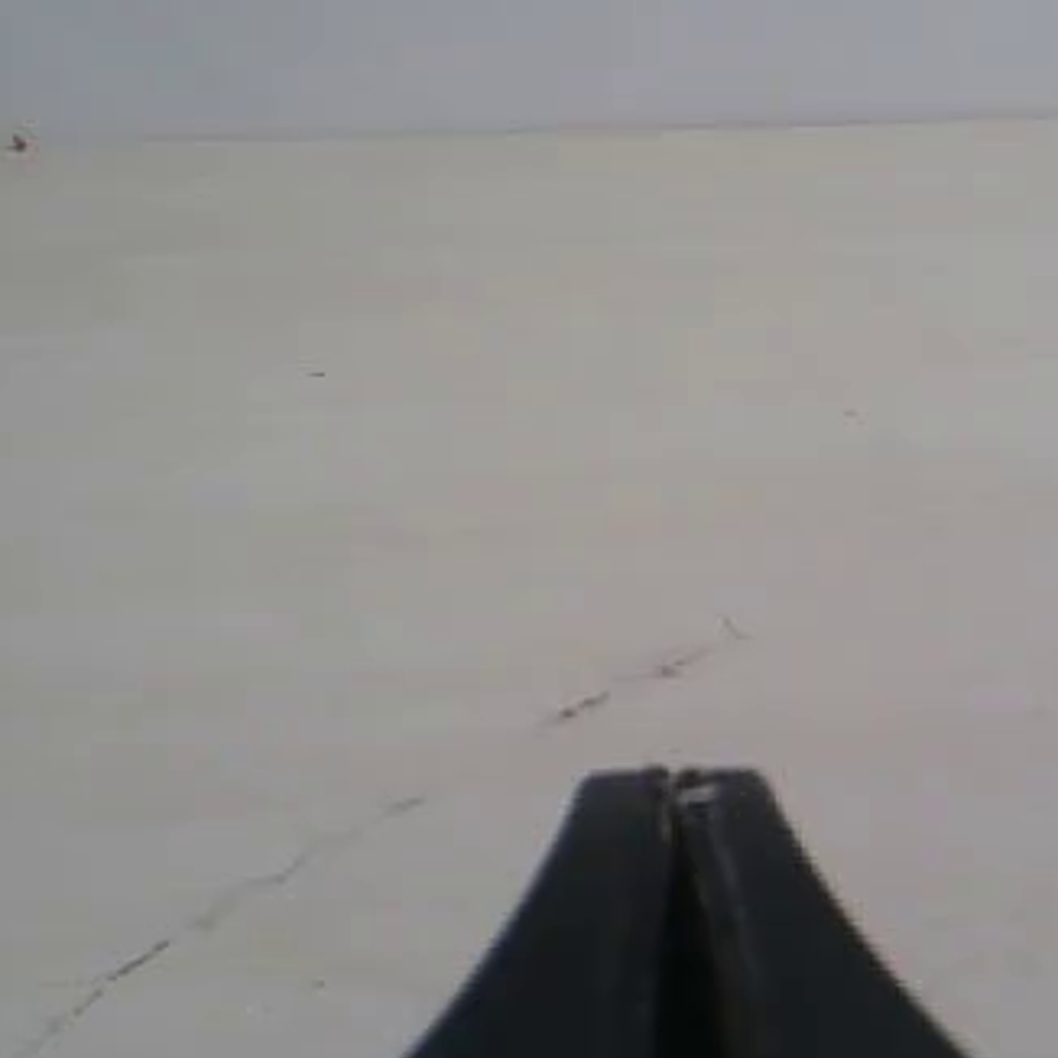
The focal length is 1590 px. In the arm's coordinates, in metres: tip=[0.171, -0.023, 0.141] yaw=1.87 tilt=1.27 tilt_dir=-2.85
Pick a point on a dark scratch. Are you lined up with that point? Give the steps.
Dark scratch: pixel (660, 670)
Where the gripper would land if it went straight down: below the picture
Offset right in the picture ~ 0.003 m
Offset up in the picture ~ 0.206 m
Picture right, in the arm's axes = (cos(yaw), sin(yaw)) = (cos(1.87), sin(1.87)) = (-0.295, 0.956)
Picture up, in the arm's axes = (-sin(yaw), cos(yaw)) = (-0.956, -0.295)
Move = offset right * picture right + offset up * picture up = 0.003 * (-0.295, 0.956) + 0.206 * (-0.956, -0.295) = (-0.198, -0.058) m
Target = tip + move = (0.171, -0.023) + (-0.198, -0.058) = (-0.027, -0.081) m
Distance to move = sqrt((-0.198)**2 + (-0.058)**2) = 0.206 m
Lined up (within 0.02 m)? 0.206 >= 0.02, so no
